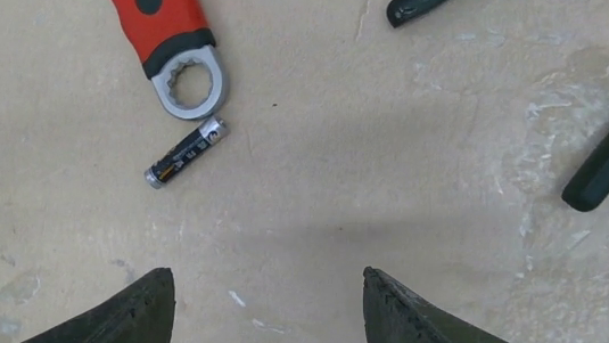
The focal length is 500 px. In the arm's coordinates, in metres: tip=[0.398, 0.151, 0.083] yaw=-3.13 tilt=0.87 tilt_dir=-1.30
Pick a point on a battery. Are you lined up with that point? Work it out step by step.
Battery: pixel (212, 131)
Spot straight below the gripper: (311, 260)
Offset right in the image ≈ -0.039 m
Offset up in the image ≈ 0.054 m
Image right, in the arm's axes = (cos(yaw), sin(yaw)) = (cos(-3.13), sin(-3.13)) = (-1.000, -0.012)
Image up, in the arm's axes = (-sin(yaw), cos(yaw)) = (0.012, -1.000)
Move = offset right · image right + offset up · image up = -0.039 · (-1.000, -0.012) + 0.054 · (0.012, -1.000) = (0.040, -0.054) m
Target = tip + move = (0.398, 0.151) + (0.040, -0.054) = (0.438, 0.097) m
Distance to move = √(0.040² + (-0.054)²) = 0.067 m
Lined up (within 0.02 m)? 0.067 ≥ 0.02, so no
